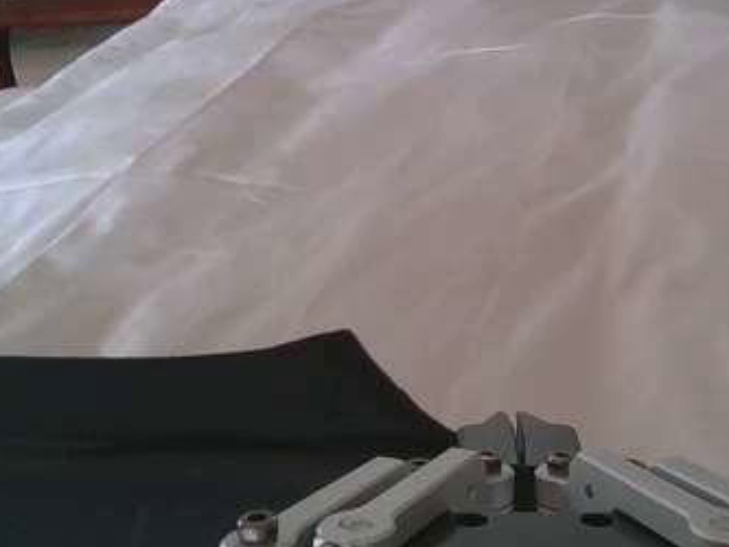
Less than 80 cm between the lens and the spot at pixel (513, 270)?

Yes.

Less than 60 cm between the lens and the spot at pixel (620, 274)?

Yes.

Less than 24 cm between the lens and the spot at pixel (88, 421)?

No.

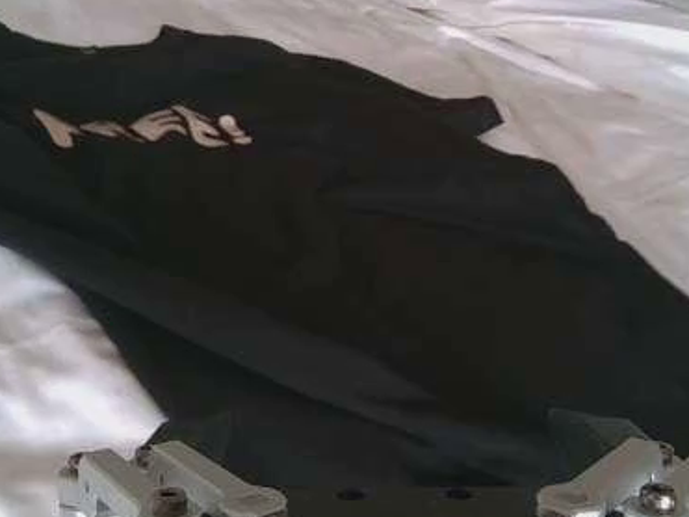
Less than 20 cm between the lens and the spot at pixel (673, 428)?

No.

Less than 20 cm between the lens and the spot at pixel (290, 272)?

No.

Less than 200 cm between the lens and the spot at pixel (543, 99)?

Yes.

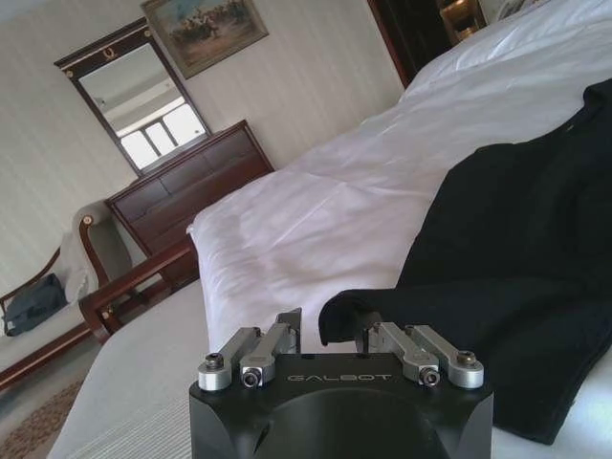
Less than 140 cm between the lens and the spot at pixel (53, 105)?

No.

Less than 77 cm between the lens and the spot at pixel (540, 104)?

Yes.

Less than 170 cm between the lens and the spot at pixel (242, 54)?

No.

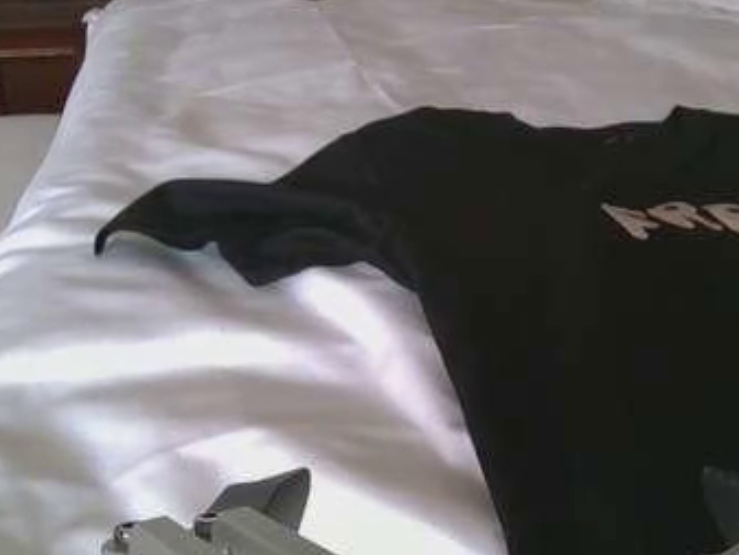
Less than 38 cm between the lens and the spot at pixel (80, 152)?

No.

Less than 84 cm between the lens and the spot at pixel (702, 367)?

Yes.

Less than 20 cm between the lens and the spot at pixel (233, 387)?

No.

